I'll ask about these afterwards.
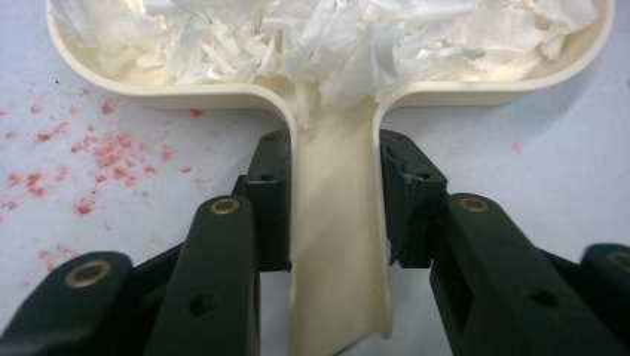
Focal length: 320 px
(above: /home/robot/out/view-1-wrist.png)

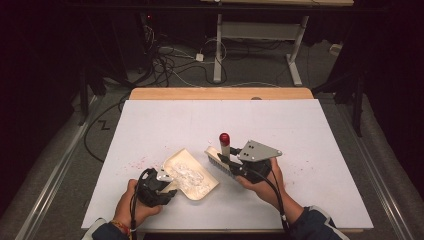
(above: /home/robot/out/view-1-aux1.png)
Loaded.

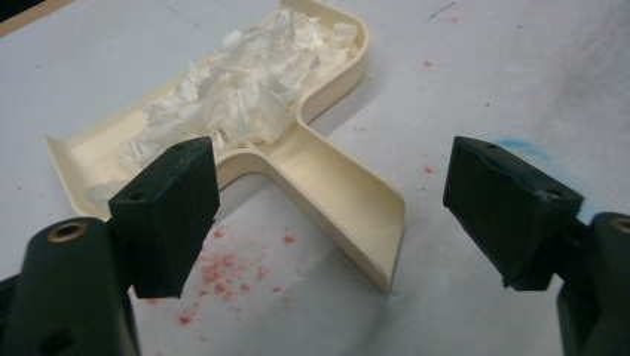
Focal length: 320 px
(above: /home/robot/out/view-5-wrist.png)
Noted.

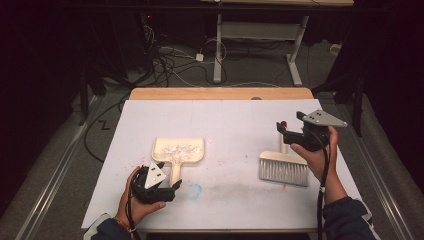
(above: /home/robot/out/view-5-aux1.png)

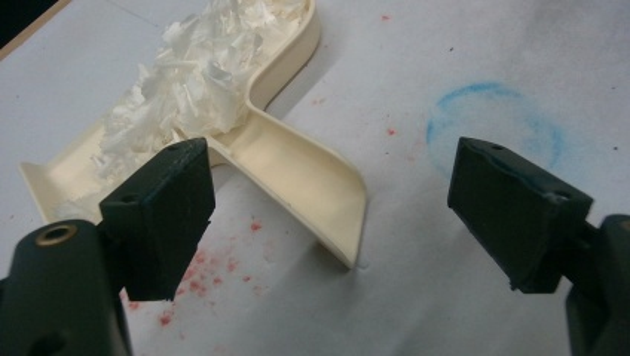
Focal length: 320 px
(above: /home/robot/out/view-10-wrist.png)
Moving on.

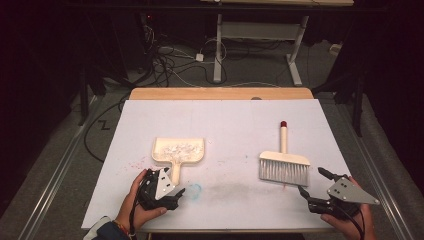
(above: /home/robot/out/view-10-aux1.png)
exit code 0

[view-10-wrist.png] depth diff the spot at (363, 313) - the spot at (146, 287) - 0.03 meters.
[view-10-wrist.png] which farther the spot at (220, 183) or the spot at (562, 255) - The spot at (220, 183).
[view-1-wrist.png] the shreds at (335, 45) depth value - 0.09 meters.
